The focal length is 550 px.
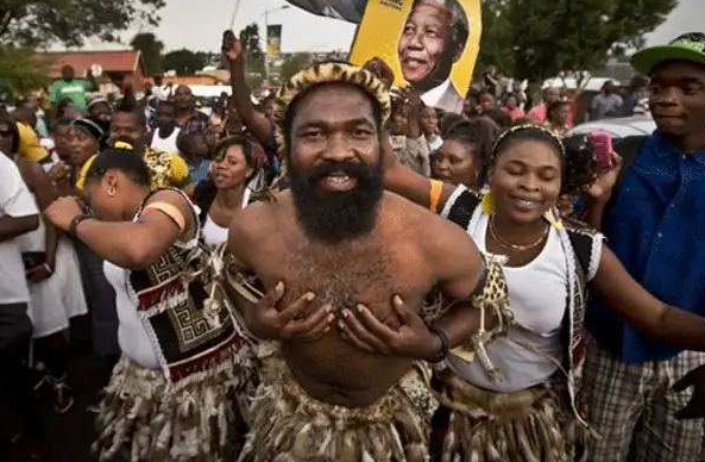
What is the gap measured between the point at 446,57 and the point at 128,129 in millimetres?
3043

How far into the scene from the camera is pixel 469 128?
3.70m

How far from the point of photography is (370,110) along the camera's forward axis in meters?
1.84

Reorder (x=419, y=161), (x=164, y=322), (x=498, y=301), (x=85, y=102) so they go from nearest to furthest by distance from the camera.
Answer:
(x=498, y=301), (x=164, y=322), (x=419, y=161), (x=85, y=102)

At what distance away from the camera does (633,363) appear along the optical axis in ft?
8.52

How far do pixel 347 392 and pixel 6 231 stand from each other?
2.34 meters

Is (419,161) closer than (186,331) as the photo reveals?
No

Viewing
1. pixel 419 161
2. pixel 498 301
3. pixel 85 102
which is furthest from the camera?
pixel 85 102

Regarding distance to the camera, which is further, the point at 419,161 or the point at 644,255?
the point at 419,161

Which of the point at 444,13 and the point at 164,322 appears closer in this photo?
the point at 164,322

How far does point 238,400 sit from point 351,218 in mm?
1342

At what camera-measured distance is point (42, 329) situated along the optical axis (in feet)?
12.5

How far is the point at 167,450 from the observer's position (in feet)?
8.10

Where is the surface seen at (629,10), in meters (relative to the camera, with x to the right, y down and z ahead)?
(12.68, -10.12, 25.21)

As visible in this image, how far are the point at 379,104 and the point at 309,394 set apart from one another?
1.12 meters

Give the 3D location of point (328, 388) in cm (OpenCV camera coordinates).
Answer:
(-9, 58, 204)

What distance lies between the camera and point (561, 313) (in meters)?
2.13

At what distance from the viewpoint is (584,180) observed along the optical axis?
2.34 meters

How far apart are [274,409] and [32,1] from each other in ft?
86.3

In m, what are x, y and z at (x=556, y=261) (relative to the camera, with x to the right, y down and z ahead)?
(0.77, 0.11, 2.11)

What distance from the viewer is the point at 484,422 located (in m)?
2.29

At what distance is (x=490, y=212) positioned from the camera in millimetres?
2303

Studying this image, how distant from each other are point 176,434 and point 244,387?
0.38 meters
